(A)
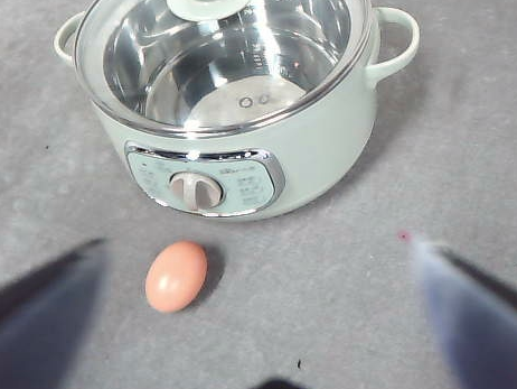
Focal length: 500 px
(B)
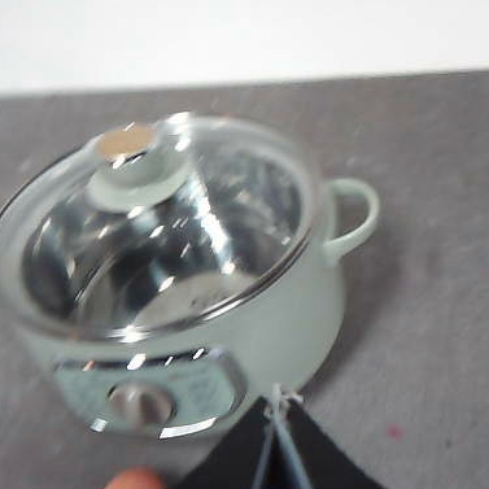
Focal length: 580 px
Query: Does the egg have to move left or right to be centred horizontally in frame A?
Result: Right.
